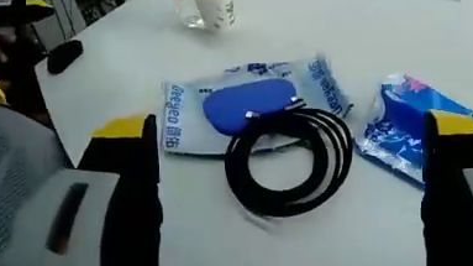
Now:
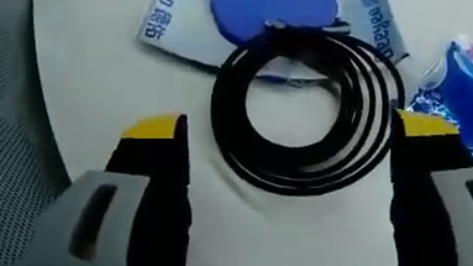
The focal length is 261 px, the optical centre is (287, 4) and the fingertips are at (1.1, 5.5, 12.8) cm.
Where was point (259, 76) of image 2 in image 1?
[253, 152]
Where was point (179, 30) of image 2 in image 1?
[189, 137]
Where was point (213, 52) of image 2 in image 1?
[217, 145]
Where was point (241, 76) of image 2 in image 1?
[241, 155]
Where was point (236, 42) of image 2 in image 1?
[231, 134]
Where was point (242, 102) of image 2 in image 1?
[247, 171]
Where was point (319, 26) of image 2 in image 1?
[282, 107]
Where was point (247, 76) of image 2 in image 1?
[245, 154]
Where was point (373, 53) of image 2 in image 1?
[325, 114]
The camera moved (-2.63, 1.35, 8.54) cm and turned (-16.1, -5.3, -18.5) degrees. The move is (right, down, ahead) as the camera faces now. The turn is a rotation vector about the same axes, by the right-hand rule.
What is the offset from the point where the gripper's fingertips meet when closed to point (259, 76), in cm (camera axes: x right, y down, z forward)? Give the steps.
Match in image 1: (253, 152)
Lens distortion: too large to triangulate
Depth ≈ 18.2 cm
Right of the camera ≈ -2.0 cm
Down from the camera ≈ 5.2 cm
From the fingertips = (right, down, depth) - fingertips = (-2.0, 5.2, 18.2) - (1.1, 5.5, 12.8) = (-3.1, -0.3, 5.4) cm
Would closing now pinch that exact spot? no
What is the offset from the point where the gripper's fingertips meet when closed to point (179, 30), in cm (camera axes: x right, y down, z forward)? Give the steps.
Match in image 1: (189, 137)
Lens distortion: too large to triangulate
Depth ≈ 19.5 cm
Right of the camera ≈ -8.6 cm
Down from the camera ≈ 2.1 cm
From the fingertips = (right, down, depth) - fingertips = (-8.6, 2.1, 19.5) - (1.1, 5.5, 12.8) = (-9.7, -3.4, 6.7) cm
Would closing now pinch that exact spot? no
